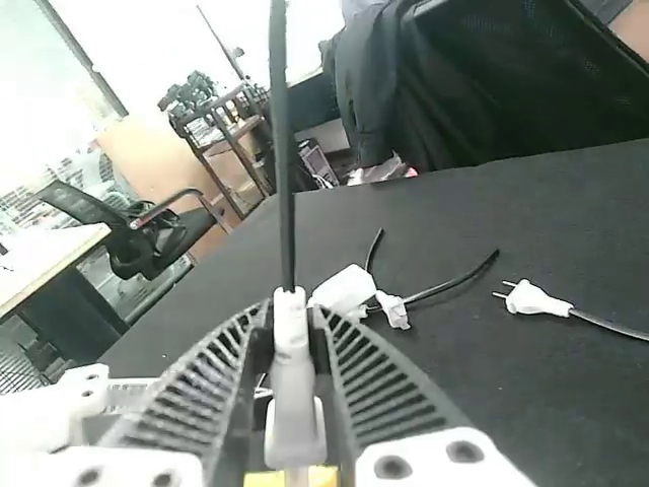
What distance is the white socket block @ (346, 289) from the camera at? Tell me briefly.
Roughly 41.1 cm.
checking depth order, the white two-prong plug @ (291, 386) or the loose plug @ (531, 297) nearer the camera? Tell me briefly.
The white two-prong plug is closer.
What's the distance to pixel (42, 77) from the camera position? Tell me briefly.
Depth: 232.5 cm.
